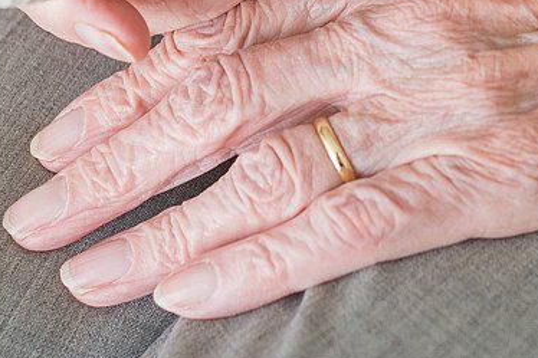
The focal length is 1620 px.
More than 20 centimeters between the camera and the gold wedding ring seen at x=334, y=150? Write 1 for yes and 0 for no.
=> 1
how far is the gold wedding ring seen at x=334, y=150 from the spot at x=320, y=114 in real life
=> 1.7 centimeters
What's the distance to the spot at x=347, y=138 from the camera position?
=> 40.6 centimeters
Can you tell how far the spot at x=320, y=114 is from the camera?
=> 41.8 centimeters
